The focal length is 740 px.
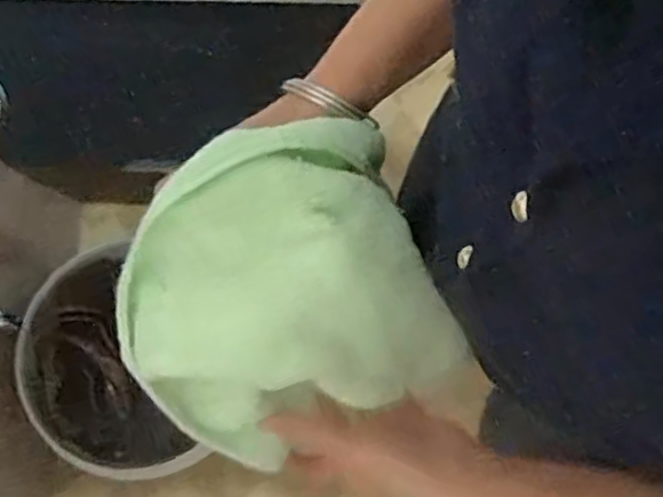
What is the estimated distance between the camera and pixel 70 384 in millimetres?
893

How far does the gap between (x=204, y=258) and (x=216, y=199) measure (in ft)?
0.10

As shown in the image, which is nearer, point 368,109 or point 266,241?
point 266,241

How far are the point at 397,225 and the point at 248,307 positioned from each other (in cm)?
9.3

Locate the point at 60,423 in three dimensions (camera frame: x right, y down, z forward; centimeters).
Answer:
(-32.9, 21.2, 87.8)

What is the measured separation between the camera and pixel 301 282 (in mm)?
368

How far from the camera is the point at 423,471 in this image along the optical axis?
426mm

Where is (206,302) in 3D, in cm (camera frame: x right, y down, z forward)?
(-6.4, 2.7, 37.4)

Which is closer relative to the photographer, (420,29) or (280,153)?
(280,153)

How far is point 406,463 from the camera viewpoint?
43.0 centimetres

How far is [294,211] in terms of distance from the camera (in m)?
0.37

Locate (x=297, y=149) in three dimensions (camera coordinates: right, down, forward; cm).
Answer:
(-1.8, -5.2, 38.4)

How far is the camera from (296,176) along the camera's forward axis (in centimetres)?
38.0

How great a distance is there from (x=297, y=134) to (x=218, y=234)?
68 millimetres

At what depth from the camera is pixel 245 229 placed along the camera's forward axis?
0.37 meters

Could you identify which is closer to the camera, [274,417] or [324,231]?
[324,231]

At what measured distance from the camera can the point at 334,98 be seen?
0.43 m

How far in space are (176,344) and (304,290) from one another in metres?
0.07

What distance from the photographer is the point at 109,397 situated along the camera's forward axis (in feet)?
2.98

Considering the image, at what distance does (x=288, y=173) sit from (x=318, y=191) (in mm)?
18

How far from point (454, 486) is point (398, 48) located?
25.0 cm
